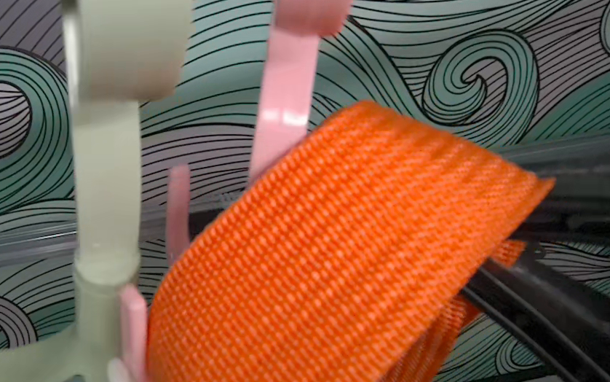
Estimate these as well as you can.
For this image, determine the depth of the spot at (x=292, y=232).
8.5 cm.
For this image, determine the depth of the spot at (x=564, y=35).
73.1 cm.
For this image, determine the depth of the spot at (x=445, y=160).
9.4 cm.
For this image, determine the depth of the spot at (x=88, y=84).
6.1 cm.
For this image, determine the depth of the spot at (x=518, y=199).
9.5 cm.
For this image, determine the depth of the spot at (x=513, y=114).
75.4 cm.
